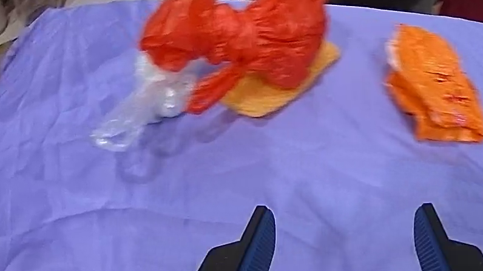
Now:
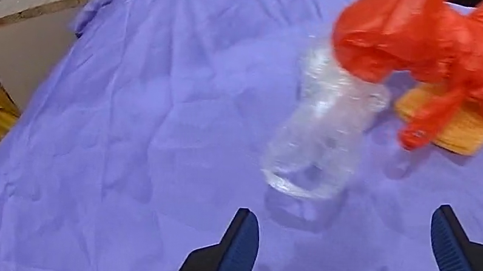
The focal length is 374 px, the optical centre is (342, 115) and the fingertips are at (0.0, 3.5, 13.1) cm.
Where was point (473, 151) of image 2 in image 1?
[266, 113]
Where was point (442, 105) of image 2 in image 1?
[216, 79]
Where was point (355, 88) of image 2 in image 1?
[163, 77]
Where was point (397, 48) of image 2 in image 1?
[180, 43]
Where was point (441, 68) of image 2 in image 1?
[218, 52]
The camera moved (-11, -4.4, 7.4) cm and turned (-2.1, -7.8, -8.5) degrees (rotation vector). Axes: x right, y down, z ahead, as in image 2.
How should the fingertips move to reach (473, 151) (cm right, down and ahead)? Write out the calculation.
Same point in image 1: (266, 113)
Lens distortion: small
Corrected for the turn = (266, 113) rotated by (2.1, 7.8, 8.5) degrees = (320, 92)
Disparity in x = 320 − 473 = -153 px
Pixels from centre = 320 − 342 = -22 px
Depth = (focal length × move right − pixels from centre × move ahead) / disparity = (374 × (-11) − (-22) × 7.4) / (-153) = (-4114 − (-162.8)) / (-153) = -3951.2 / (-153) = 25.8 cm
Right of the camera ≈ 9.4 cm
Down from the camera ≈ 2.6 cm
Offset = (right, down, depth) − fingertips = (9.4, 2.6, 25.8) − (0.0, 3.5, 13.1) = (9.4, -0.9, 12.7) cm
Would closing now pinch that exact spot? no
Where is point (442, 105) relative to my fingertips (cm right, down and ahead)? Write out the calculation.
Same point in image 1: (216, 79)
Lens distortion: small
Corrected for the turn = (216, 79) rotated by (2.1, 7.8, 8.5) degrees = (277, 53)
Disparity in x = 277 − 442 = -165 px
Pixels from centre = 277 − 342 = -65 px
Depth = (focal length × move right − pixels from centre × move ahead) / disparity = (374 × (-11) − (-65) × 7.4) / (-165) = (-4114 − (-481)) / (-165) = -3633 / (-165) = 22.0 cm
Right of the camera = (x − centre x) × depth / focal length = (442 − 342) × 22.0 / 374 = 5.9 cm
Down from the camera = (y − centre y) × depth / focal length = (105 − 115) × 22.0 / 374 = -0.6 cm
Offset = (right, down, depth) − fingertips = (5.9, -0.6, 22.0) − (0.0, 3.5, 13.1) = (5.9, -4.1, 8.9) cm
Would closing now pinch that exact spot? no
